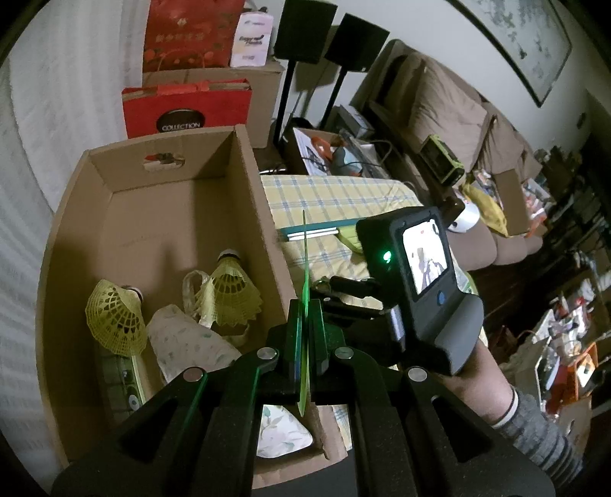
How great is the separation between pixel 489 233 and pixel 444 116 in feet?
1.802

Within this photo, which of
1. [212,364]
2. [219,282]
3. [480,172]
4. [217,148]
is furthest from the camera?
[480,172]

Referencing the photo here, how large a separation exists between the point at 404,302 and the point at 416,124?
2.950ft

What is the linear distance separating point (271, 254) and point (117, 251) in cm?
21.7

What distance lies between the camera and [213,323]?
0.716 ft

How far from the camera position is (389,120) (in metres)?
0.781

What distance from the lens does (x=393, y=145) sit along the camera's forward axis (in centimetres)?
76.5

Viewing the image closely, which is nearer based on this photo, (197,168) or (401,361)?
(401,361)

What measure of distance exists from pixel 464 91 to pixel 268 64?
2.719 feet

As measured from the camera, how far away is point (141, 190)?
284mm

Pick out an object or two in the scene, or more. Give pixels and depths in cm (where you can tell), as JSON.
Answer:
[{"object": "white patterned pouch", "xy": [183, 340], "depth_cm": 14.4}, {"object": "cardboard box", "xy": [264, 199], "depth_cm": 21.1}, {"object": "thin green card", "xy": [304, 268]}, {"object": "sofa", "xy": [439, 115], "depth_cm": 68.3}]

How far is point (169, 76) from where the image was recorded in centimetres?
36.3

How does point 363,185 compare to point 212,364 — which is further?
point 363,185

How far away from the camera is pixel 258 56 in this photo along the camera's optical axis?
437mm

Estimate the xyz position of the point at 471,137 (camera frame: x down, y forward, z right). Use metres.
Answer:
(-0.493, 0.730, 0.723)

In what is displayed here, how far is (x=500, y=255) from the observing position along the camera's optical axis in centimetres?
81.7

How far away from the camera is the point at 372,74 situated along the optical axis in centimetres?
78.0

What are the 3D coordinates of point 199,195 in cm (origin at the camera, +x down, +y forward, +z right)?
(-8.0, 30.5, -14.8)
